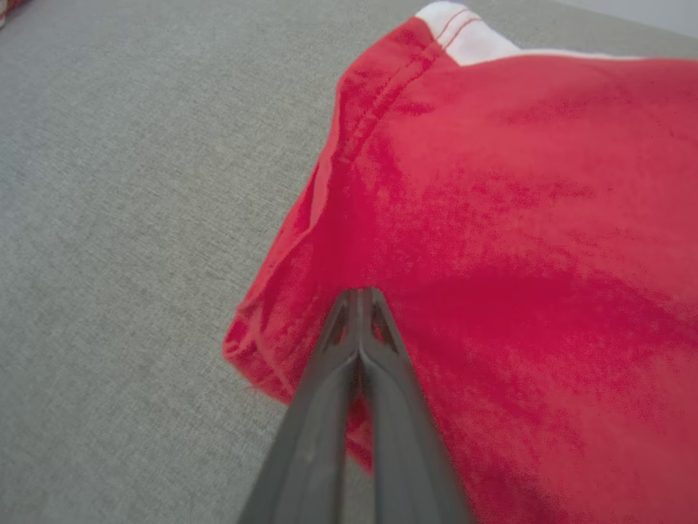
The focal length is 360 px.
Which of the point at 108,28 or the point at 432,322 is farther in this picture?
the point at 108,28

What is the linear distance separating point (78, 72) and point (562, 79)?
272 millimetres

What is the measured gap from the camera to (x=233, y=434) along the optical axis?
11.8 centimetres

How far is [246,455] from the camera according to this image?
0.115 meters

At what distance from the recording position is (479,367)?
11.7 cm

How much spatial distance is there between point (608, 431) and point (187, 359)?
0.484 feet

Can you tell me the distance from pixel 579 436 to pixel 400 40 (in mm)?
163

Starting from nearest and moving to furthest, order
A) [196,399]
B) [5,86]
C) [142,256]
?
[196,399]
[142,256]
[5,86]

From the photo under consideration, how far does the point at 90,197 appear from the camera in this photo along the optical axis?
0.175m

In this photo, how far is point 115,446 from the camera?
0.411 ft

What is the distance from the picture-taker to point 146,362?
135 mm

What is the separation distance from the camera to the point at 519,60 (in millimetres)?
148

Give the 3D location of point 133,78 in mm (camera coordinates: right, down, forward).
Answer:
(-124, -106, 217)

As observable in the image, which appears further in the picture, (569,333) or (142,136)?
(142,136)

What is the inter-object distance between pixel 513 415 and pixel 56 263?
7.77 inches

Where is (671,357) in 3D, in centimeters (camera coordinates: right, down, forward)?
(11.1, 3.2, 11.0)

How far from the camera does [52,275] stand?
0.160 metres

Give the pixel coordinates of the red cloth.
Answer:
(560, 217)
